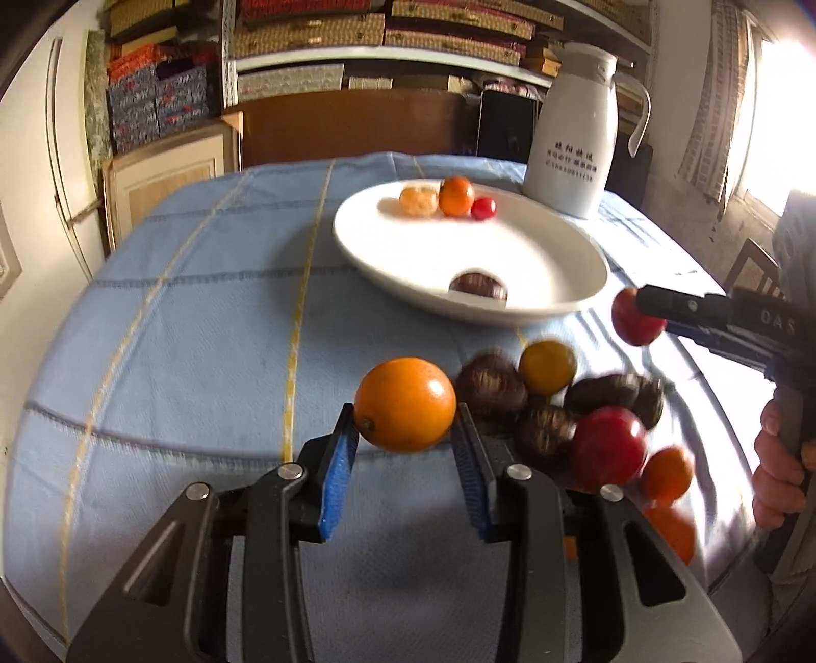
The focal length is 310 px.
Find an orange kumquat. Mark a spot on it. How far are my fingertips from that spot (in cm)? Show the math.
Where the fingertips would meet: at (402, 417), depth ≈ 13.1 cm
Orange kumquat: at (405, 404), depth ≈ 9.9 cm
Forward = object depth − fingertip depth = 9.9 − 13.1 = -3.2 cm
Right of the fingertips ≈ 0.1 cm
Down from the fingertips ≈ -1.3 cm
Straight-line distance = √(forward² + right² + down²) = √((-3.2)² + 0.1² + (-1.3)²) = 3.5 cm
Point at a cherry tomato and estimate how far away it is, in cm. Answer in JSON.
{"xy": [483, 209], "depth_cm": 32.6}
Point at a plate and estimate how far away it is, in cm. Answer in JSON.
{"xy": [561, 250], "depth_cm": 29.5}
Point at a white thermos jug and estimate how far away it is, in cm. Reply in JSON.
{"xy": [573, 133], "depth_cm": 33.9}
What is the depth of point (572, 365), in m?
0.161
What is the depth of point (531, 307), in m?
0.178
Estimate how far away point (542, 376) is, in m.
0.161
